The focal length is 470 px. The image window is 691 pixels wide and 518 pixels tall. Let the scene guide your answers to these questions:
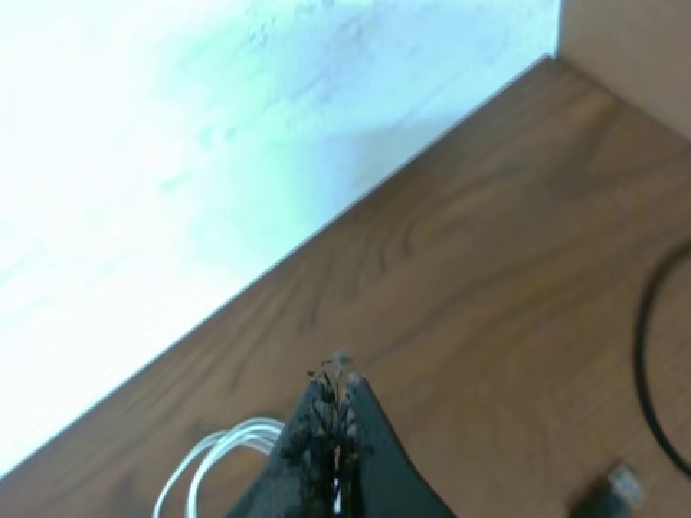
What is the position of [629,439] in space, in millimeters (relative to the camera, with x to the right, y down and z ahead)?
(156, 99, 261)

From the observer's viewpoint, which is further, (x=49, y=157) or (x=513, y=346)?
(x=513, y=346)

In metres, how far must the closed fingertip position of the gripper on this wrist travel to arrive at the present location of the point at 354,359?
0.23

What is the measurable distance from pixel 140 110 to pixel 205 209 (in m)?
0.08

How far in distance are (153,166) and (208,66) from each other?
60 mm

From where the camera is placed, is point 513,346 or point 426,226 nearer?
point 513,346

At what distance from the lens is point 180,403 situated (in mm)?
348

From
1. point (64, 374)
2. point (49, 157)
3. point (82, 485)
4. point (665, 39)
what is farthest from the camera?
point (82, 485)

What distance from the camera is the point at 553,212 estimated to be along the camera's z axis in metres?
0.32

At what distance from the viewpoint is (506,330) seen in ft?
0.99

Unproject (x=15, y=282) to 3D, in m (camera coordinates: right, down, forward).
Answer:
(-0.178, 0.013, 0.243)

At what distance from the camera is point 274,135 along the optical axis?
0.898 ft

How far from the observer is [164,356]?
1.205 ft

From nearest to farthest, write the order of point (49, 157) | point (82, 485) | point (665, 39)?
point (49, 157) → point (665, 39) → point (82, 485)

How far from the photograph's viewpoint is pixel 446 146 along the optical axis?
36.7 centimetres

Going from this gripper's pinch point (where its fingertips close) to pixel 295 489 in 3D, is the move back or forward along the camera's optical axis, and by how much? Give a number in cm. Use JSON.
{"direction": "back", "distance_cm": 3.4}

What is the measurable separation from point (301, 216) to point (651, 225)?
230 mm

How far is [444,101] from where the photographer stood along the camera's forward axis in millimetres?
343

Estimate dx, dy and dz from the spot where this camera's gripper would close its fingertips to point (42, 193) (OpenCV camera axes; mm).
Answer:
(-141, -66, 122)

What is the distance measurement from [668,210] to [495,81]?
151 mm

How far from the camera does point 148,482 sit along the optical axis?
332 mm

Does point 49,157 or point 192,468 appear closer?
point 49,157

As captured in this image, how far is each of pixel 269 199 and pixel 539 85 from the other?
22.7 cm

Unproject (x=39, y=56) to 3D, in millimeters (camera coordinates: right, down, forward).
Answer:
(-122, -80, 179)

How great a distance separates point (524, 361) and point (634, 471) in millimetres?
77

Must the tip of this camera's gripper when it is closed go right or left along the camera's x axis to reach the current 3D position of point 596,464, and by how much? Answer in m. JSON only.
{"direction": "right", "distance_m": 0.142}

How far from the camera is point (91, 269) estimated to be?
265 mm
